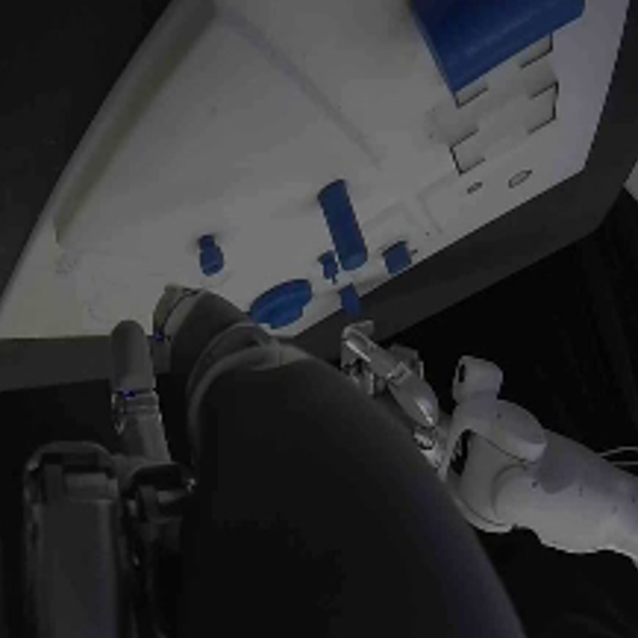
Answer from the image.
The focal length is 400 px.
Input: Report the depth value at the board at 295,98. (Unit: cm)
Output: 15.2 cm.
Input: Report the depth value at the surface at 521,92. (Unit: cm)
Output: 19.5 cm.
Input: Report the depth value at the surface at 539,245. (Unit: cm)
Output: 60.3 cm.
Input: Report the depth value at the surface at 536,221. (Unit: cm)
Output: 49.4 cm.
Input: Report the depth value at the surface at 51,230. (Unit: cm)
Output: 15.9 cm.
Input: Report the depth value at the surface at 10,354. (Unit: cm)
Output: 23.6 cm.
